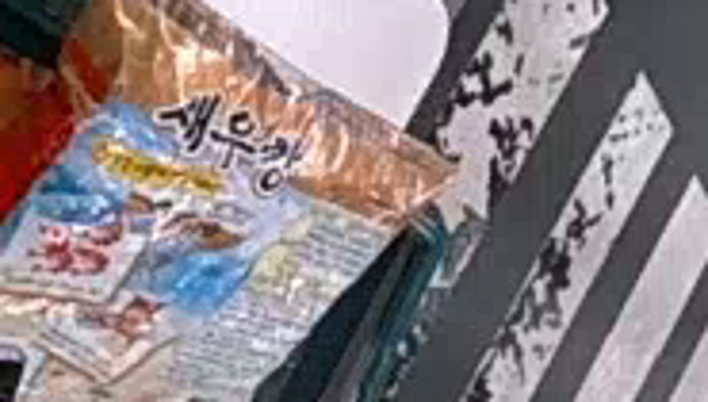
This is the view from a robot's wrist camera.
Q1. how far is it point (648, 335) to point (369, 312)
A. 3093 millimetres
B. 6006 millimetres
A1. A

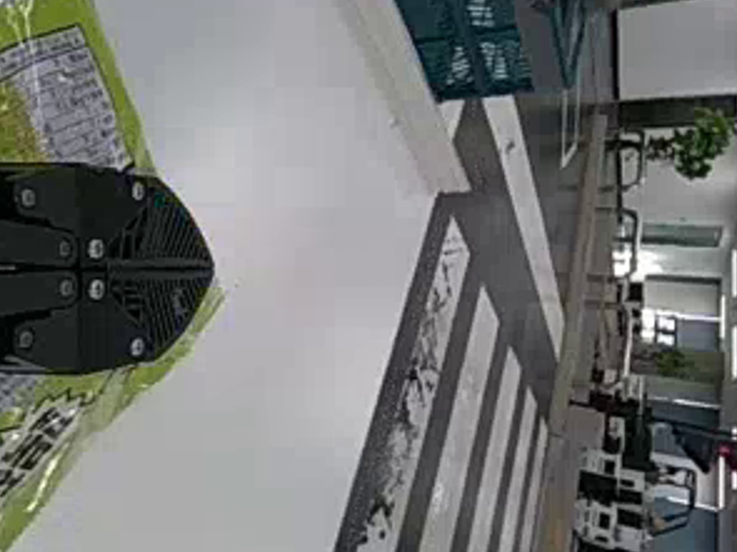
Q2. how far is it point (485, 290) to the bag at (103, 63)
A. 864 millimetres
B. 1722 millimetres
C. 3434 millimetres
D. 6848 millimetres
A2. C

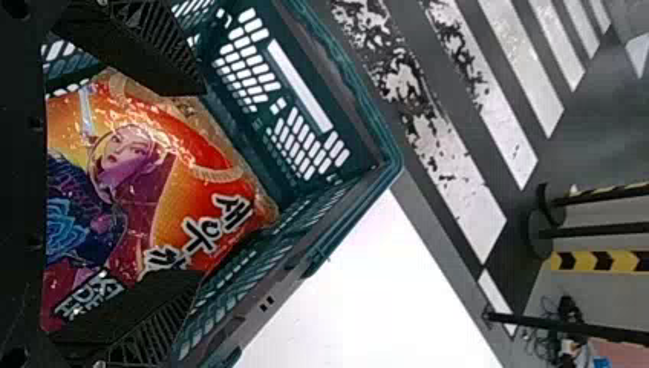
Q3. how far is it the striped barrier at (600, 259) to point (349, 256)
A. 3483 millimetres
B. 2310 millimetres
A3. B

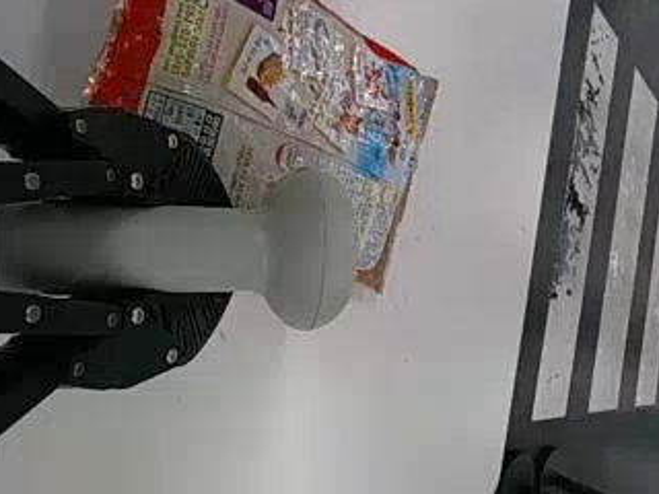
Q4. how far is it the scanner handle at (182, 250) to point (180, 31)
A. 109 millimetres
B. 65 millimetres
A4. A

